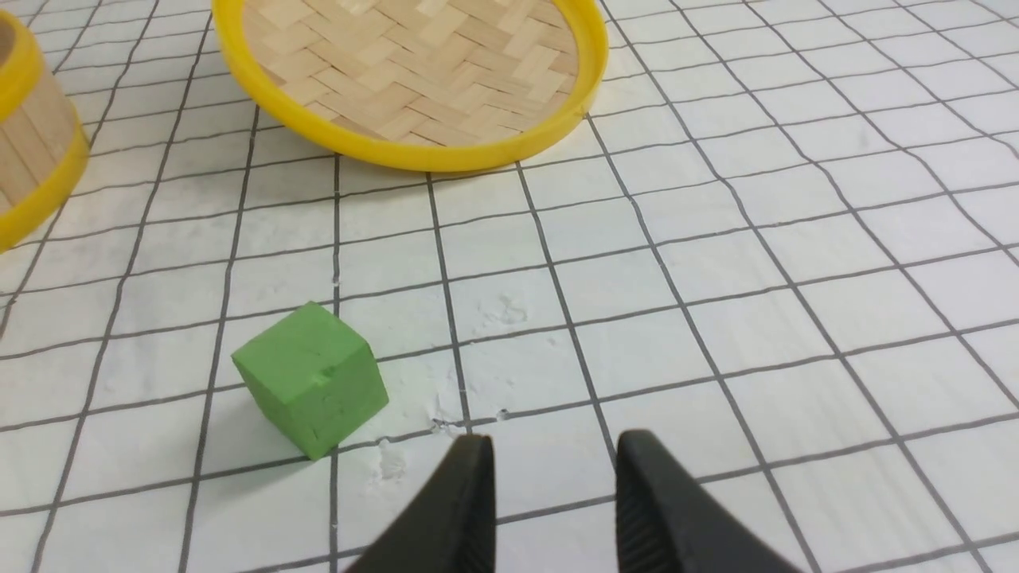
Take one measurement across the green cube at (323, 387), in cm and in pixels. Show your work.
Physical span: about 4.8 cm
Edge pixels: (272, 325), (357, 429)
Span in the image = sqrt((357 - 272)^2 + (429 - 325)^2) = 134 px
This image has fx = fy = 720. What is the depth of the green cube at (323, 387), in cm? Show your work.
Depth = focal length * physical span / span in the image = 720 * 4.8 / 134 = 25.8 cm
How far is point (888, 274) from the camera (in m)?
0.305
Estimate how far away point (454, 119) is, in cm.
39.8
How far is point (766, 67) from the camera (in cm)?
43.8
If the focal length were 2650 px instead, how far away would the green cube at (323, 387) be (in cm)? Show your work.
Depth = focal length * physical span / span in the image = 2650 * 4.8 / 134 = 94.9 cm
